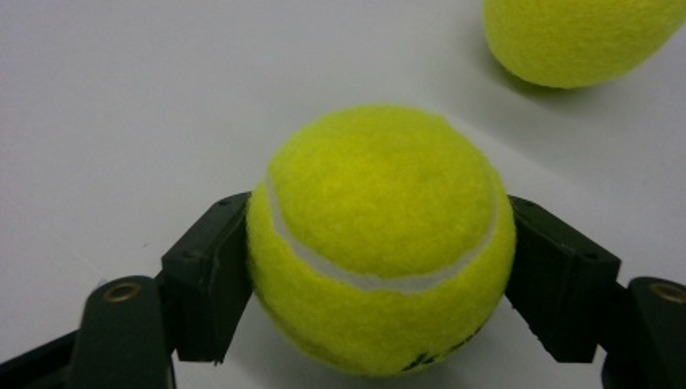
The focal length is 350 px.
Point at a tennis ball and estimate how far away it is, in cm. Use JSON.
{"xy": [382, 226], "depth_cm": 6.6}
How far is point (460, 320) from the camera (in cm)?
6.8
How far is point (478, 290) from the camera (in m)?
0.069
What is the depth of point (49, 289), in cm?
12.0
